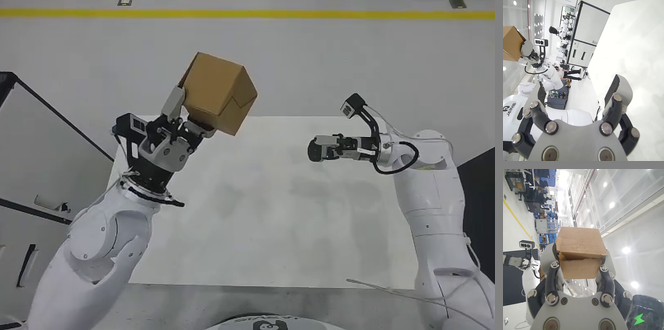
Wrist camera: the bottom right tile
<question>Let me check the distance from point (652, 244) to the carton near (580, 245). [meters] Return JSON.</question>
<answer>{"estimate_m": 6.677}</answer>
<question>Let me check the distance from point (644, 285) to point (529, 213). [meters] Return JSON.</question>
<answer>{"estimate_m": 9.343}</answer>
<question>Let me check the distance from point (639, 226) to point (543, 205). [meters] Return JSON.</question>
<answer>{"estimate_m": 6.662}</answer>
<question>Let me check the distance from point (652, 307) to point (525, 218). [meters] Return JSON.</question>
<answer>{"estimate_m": 4.762}</answer>
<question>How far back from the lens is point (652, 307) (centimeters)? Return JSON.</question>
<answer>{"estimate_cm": 29.7}</answer>
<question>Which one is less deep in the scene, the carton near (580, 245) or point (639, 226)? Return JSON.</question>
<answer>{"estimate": "carton near (580, 245)"}</answer>
